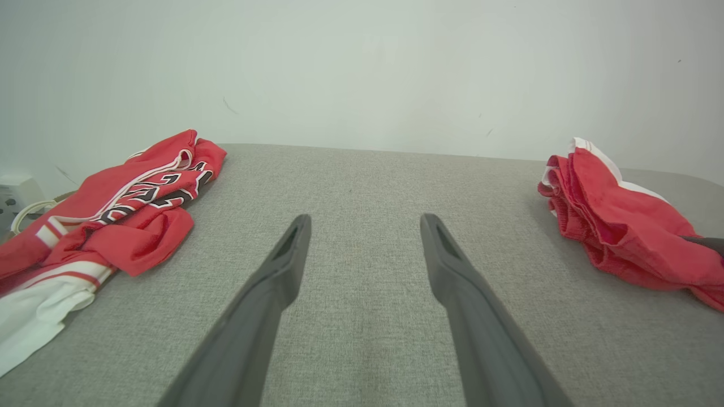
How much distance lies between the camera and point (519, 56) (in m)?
0.514

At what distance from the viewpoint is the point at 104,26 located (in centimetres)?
47.7

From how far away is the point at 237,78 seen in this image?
1.737ft

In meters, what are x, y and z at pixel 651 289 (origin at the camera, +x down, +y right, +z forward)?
(0.062, 0.240, 0.212)

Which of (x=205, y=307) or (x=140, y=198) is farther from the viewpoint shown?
(x=140, y=198)

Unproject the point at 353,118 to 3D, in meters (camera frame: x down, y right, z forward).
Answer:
(-0.200, -0.015, 0.574)

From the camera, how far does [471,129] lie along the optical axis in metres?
0.588

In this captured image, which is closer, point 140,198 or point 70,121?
point 140,198

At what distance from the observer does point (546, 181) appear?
28.4 cm

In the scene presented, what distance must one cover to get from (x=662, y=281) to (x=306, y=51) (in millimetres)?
581

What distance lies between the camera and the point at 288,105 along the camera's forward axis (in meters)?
0.557

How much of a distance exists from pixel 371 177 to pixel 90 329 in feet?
0.922

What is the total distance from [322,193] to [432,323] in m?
0.177

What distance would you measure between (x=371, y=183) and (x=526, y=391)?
28.5 cm

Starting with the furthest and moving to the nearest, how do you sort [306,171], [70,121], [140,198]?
[70,121], [306,171], [140,198]

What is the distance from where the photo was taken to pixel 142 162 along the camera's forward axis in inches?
11.86

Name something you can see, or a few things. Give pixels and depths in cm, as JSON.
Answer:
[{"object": "folded garment", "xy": [616, 225], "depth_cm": 21.1}]

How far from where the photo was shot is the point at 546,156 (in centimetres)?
62.2
